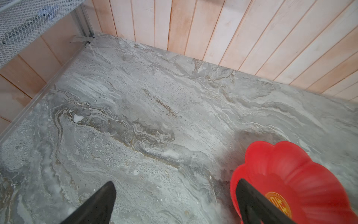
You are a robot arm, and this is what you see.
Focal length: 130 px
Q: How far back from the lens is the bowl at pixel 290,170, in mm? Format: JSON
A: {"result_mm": 288}
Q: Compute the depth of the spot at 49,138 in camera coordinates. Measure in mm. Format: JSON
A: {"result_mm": 261}
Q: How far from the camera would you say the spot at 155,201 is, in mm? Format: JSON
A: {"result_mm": 238}
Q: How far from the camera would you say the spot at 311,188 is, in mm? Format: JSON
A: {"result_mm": 275}
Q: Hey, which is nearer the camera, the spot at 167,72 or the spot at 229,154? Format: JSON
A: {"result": "spot at 229,154"}
